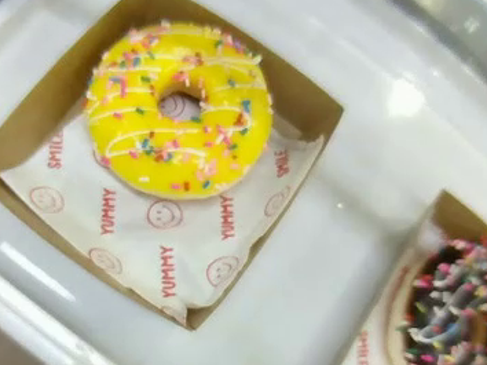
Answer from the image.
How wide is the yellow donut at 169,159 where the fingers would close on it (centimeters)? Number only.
8.9
